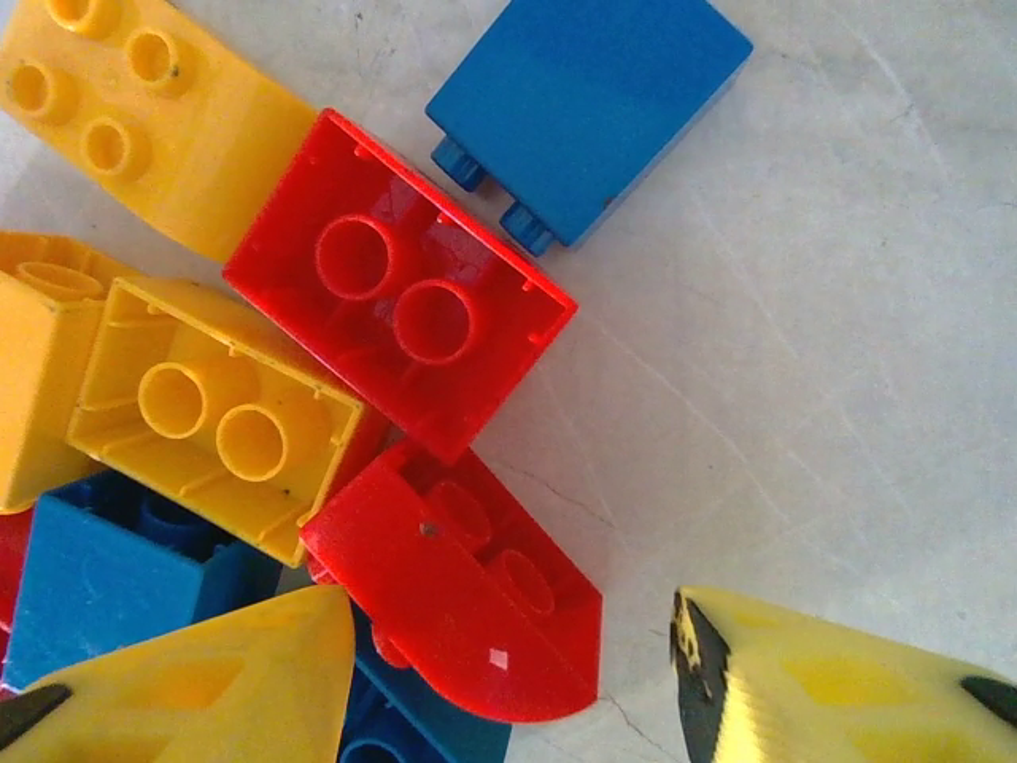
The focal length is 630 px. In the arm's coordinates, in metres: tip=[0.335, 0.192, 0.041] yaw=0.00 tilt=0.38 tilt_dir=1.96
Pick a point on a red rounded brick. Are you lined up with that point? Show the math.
Red rounded brick: pixel (461, 596)
Going straight down, the gripper lands at: (511, 619)
Offset right in the image ≈ -0.007 m
Offset up in the image ≈ 0.005 m
Image right, in the arm's axes = (cos(yaw), sin(yaw)) = (cos(0.00), sin(0.00)) = (1.000, 0.000)
Image up, in the arm's axes = (-sin(yaw), cos(yaw)) = (0.000, 1.000)
Move = offset right × image right + offset up × image up = -0.007 × (1.000, 0.000) + 0.005 × (0.000, 1.000) = (-0.007, 0.005) m
New position = tip + move = (0.335, 0.192) + (-0.007, 0.005) = (0.328, 0.197) m
Distance to move = √((-0.007)² + 0.005²) = 0.009 m
Lined up (within 0.02 m)? 0.009 < 0.02, so yes
